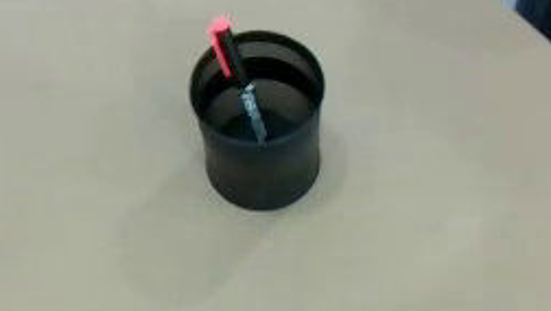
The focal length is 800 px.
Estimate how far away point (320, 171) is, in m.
0.557
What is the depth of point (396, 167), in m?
0.553
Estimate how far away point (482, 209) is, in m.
0.535
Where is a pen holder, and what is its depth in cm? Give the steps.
Pixel: (259, 176)
Edges: (258, 31), (258, 209)
Span in pixels = 209 - 31 = 178 px
True span ≈ 12.0 cm
Distance = focal length · true span / span in pixels = 800 · 12.0 / 178 = 53.9 cm
